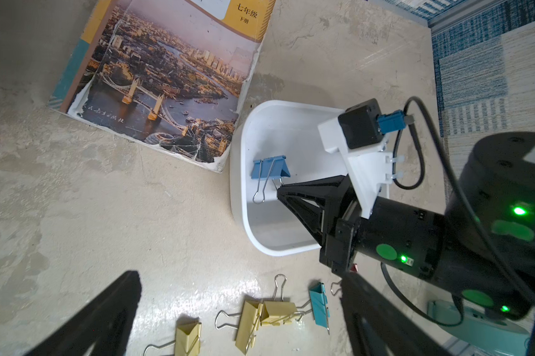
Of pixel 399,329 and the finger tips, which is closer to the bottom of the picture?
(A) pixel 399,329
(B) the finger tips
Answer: (A) pixel 399,329
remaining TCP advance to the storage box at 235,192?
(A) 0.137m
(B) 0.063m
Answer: (A) 0.137m
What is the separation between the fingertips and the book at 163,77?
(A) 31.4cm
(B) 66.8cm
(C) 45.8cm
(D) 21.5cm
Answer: (D) 21.5cm
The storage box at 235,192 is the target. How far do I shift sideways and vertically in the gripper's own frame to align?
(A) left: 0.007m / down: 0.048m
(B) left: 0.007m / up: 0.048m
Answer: (A) left: 0.007m / down: 0.048m
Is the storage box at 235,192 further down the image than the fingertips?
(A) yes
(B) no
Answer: (B) no
